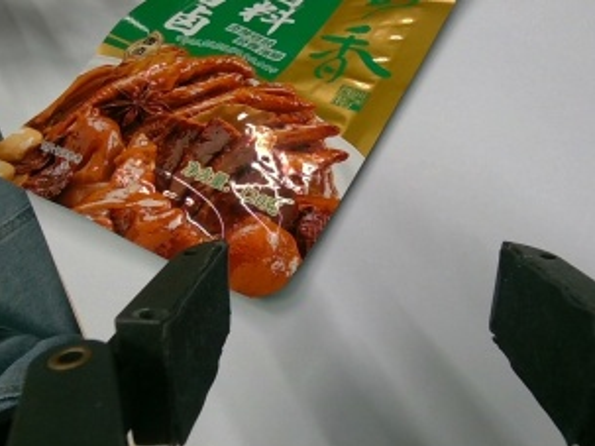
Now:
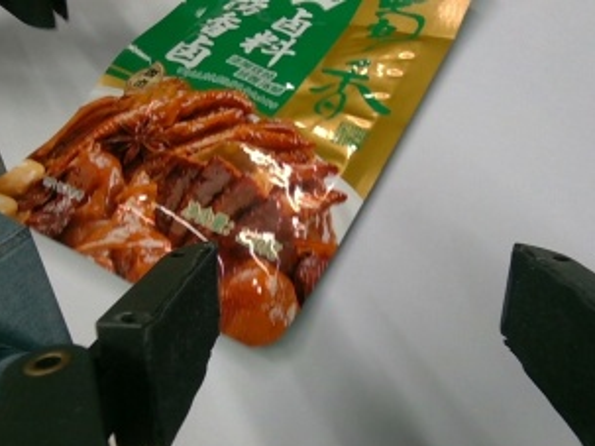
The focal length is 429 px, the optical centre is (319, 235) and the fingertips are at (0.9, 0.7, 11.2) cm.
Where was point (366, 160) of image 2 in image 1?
[367, 120]
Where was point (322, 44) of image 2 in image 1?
[321, 13]
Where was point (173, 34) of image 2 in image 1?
[171, 4]
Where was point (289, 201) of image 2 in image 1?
[290, 159]
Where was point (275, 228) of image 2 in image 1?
[276, 185]
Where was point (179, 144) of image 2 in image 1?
[178, 107]
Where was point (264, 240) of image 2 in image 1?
[264, 197]
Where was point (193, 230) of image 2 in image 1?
[193, 189]
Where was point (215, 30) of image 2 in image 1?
[213, 0]
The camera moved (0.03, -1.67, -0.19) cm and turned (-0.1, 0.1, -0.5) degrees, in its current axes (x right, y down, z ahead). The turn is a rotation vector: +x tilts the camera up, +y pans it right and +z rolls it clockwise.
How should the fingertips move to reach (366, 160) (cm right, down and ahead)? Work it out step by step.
Match in image 1: (367, 120)
Lens distortion: small
With the camera's turn undone = (367, 120) rotated by (0.1, -0.1, 0.5) degrees = (367, 120)
Parallax in y = 120 - 160 = -40 px
Pixels from centre = 120 - 235 = -115 px
Depth = (focal length × move down - pixels from centre × move ahead) / parallax = (429 × (-1.67) - (-115) × (-0.19)) / (-40) = (-716.43 - 21.85) / (-40) = -738.28 / (-40) = 18.5 cm
Right of the camera = (x - centre x) × depth / focal length = (366 - 319) × 18.5 / 429 = 2.0 cm
Down from the camera = (y - centre y) × depth / focal length = (160 - 235) × 18.5 / 429 = -3.2 cm
Offset = (right, down, depth) - fingertips = (2.0, -3.2, 18.5) - (0.9, 0.7, 11.2) = (1.1, -3.9, 7.3) cm
Between the fingers? no
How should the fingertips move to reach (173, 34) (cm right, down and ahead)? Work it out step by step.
Match in image 1: (171, 4)
Lens distortion: small
With the camera's turn undone = (171, 4) rotated by (0.1, -0.1, 0.5) degrees = (172, 2)
Parallax in y = 2 - 34 = -32 px
Pixels from centre = 2 - 235 = -233 px
Depth = (focal length × move down - pixels from centre × move ahead) / parallax = (429 × (-1.67) - (-233) × (-0.19)) / (-32) = (-716.43 - 44.27) / (-32) = -760.7 / (-32) = 23.8 cm
Right of the camera ≈ -8.2 cm
Down from the camera ≈ -11.3 cm
Offset = (right, down, depth) - fingertips = (-8.2, -11.3, 23.8) - (0.9, 0.7, 11.2) = (-9.1, -12.0, 12.6) cm
Between the fingers? no
